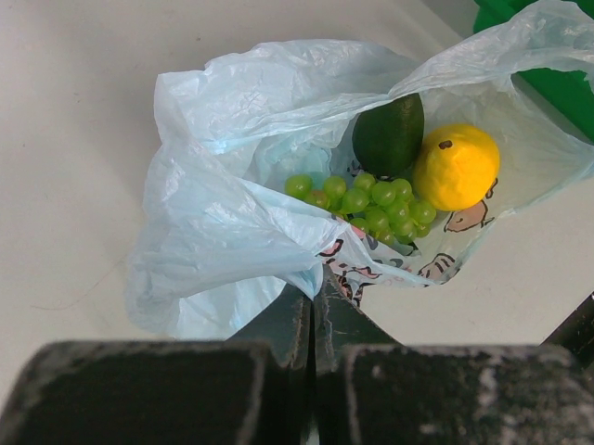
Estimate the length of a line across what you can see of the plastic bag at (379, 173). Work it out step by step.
True size ≈ 17.4 cm
Opposite edges: (346, 41), (407, 285)
Size in the image = sqrt((407 - 346)^2 + (285 - 41)^2) = 252 px
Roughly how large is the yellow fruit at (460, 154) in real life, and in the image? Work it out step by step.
True size ≈ 7.2 cm
Opposite edges: (442, 209), (471, 125)
Size in the image = sqrt((471 - 442)^2 + (209 - 125)^2) = 89 px
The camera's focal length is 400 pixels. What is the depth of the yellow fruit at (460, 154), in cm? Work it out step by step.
Depth = focal length * true size / size in the image = 400 * 7.2 / 89 = 32.4 cm
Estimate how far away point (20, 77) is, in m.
0.44
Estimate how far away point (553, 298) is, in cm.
35.0
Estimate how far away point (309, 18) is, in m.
0.44
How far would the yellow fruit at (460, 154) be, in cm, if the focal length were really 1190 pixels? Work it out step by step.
Depth = focal length * true size / size in the image = 1190 * 7.2 / 89 = 96.3 cm
